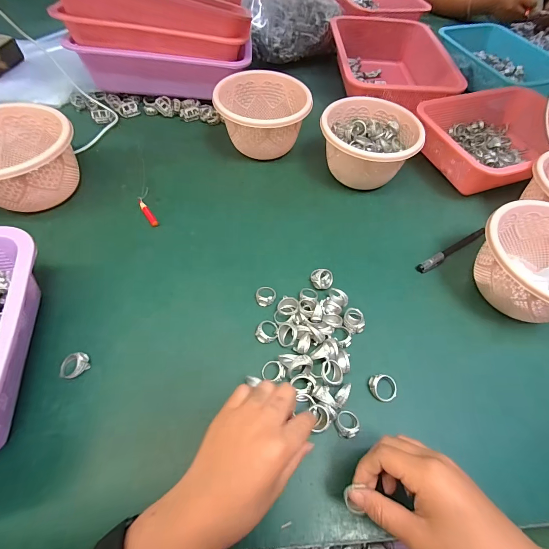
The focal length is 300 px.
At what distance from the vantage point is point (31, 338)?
1.097 ft

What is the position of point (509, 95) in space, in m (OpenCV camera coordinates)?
(0.463, -0.353, 0.556)

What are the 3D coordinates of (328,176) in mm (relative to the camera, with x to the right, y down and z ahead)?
(91, -164, 494)

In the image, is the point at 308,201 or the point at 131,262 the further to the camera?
the point at 308,201

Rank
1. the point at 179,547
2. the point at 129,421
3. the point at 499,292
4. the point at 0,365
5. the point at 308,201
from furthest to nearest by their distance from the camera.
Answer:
the point at 308,201
the point at 499,292
the point at 129,421
the point at 0,365
the point at 179,547

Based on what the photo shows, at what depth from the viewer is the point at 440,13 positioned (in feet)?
2.979

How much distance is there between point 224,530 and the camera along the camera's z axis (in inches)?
7.39

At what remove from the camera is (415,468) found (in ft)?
0.661

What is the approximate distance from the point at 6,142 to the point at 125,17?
0.266 metres

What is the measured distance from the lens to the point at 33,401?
1.008ft

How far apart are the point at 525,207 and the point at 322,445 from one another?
36.5 cm

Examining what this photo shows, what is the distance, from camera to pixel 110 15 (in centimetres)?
48.1

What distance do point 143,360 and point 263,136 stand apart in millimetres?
346

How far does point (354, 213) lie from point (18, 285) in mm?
400

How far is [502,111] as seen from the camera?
0.571 meters

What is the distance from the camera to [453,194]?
1.575 ft

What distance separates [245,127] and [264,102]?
123 mm

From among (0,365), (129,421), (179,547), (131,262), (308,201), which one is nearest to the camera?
(179,547)

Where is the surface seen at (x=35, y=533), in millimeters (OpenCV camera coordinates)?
(-190, 207, 262)

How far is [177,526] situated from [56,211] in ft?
1.400

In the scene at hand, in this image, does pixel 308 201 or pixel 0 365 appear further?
pixel 308 201

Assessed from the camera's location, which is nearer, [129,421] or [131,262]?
[129,421]

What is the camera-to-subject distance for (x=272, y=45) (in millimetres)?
658
